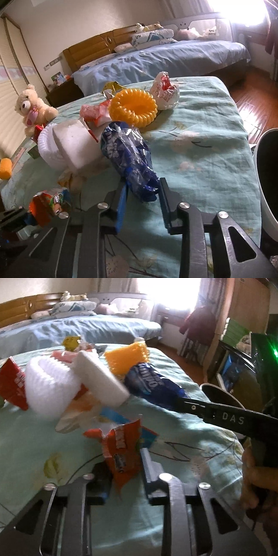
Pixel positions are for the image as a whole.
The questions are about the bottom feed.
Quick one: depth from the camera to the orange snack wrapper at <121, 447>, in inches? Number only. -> 3.8
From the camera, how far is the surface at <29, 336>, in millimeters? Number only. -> 323
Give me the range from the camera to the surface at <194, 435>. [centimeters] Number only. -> 17.6
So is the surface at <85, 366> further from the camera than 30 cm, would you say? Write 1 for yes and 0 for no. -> 0
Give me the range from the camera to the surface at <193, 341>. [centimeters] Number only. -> 187.8
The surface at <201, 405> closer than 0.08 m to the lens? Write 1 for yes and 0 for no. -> 0
